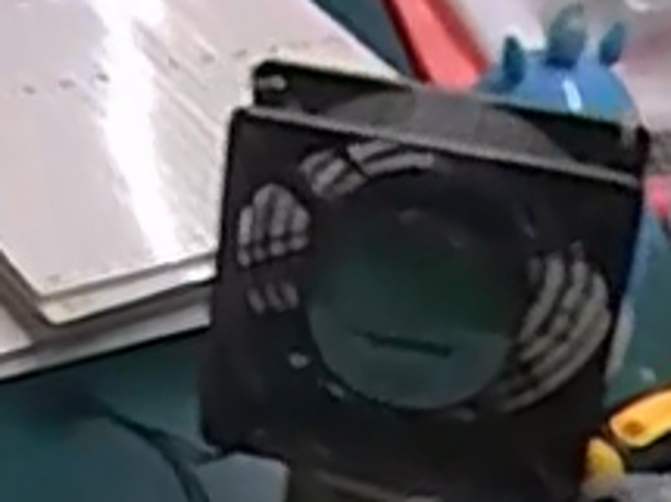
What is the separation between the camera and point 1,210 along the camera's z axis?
2.510ft

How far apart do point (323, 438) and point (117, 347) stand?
11.6cm

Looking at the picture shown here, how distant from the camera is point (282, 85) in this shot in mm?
538

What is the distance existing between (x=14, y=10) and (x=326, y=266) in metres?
0.317

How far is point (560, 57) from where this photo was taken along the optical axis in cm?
60.4

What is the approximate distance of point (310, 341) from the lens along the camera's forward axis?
555mm

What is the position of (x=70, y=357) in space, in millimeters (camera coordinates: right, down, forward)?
(-94, 38, 654)

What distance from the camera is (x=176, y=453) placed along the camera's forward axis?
2.014 feet

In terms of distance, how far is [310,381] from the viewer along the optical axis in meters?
0.564

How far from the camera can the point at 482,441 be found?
0.581 m

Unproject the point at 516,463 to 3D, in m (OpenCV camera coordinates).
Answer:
(0.056, 0.066, 0.578)

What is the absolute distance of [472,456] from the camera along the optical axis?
57.8 centimetres

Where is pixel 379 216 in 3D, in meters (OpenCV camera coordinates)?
(0.012, -0.010, 0.533)

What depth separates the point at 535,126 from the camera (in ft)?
1.771
